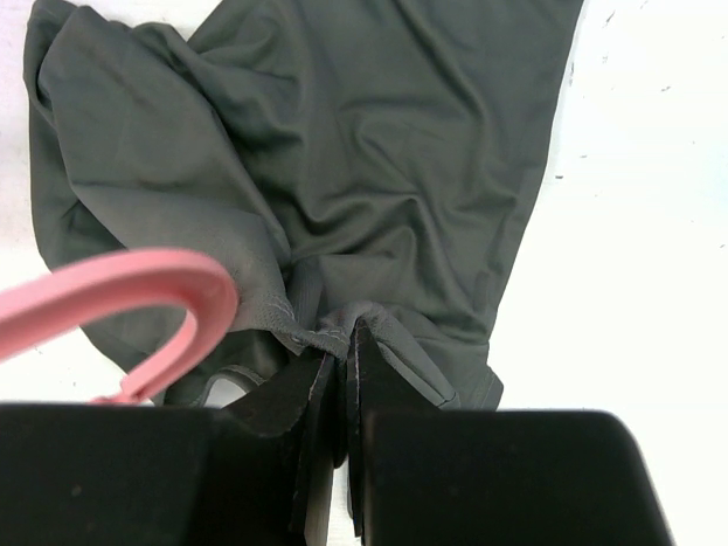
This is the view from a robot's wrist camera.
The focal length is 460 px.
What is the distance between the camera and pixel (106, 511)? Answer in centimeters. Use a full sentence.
From the lens, pixel (106, 511) is about 3.0 centimeters away.
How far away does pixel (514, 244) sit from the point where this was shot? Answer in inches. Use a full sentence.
Measured from the camera, pixel (514, 244) is 12.1 inches away.
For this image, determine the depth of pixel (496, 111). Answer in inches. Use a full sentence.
Seen from the camera, pixel (496, 111) lies at a depth of 12.0 inches.
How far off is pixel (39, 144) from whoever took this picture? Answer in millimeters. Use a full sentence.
Seen from the camera, pixel (39, 144) lies at a depth of 295 millimeters.
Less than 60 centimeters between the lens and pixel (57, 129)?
yep
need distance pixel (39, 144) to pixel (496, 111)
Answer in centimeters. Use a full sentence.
distance from pixel (39, 144) to pixel (496, 111) is roughly 30.0 centimeters
